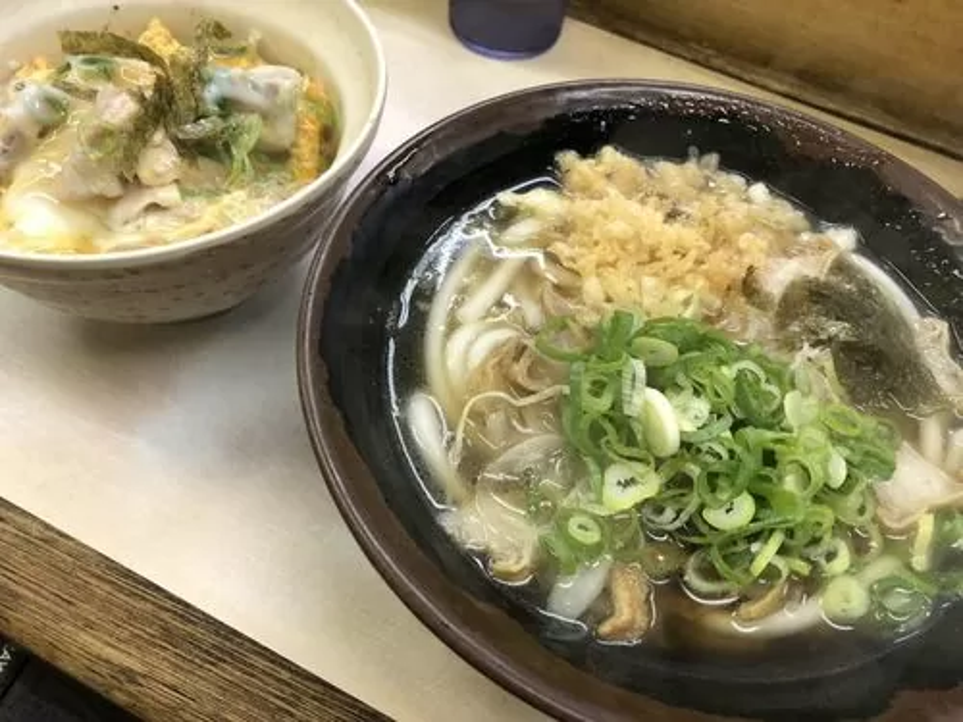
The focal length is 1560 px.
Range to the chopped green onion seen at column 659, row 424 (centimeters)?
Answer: about 46.4 cm
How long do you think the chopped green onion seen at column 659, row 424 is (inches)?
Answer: about 0.8 in
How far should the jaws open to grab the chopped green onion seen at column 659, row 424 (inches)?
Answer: about 0.4 in
